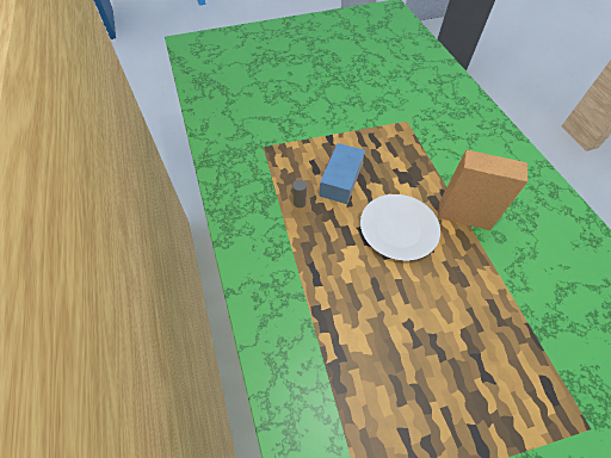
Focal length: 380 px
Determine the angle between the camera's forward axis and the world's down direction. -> approx. 33°
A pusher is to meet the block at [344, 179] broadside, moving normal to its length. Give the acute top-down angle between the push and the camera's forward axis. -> approx. 70°
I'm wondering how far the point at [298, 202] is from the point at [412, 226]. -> approx. 23.3 cm
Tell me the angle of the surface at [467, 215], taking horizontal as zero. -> approx. 90°
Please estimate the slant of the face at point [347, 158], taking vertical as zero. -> approx. 90°
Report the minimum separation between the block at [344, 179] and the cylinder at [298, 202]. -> approx. 3.1 cm
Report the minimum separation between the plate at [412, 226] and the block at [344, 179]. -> approx. 3.8 cm
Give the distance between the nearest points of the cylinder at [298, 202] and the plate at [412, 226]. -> approx. 11.7 cm
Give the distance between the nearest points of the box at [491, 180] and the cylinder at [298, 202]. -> approx. 27.1 cm
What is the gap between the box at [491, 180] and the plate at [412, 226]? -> approx. 1.0 cm
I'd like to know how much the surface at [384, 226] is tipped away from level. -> approx. 0°
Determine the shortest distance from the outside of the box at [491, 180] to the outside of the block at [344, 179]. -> approx. 18.1 cm
